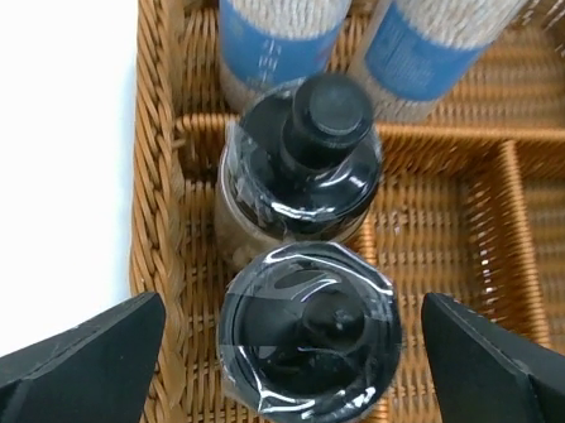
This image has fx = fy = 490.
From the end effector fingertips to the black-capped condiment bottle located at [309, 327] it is 2.0 centimeters.
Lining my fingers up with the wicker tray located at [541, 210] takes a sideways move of 15.6 centimeters to the right.
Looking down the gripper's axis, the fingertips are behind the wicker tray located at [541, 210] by 13.8 centimeters.
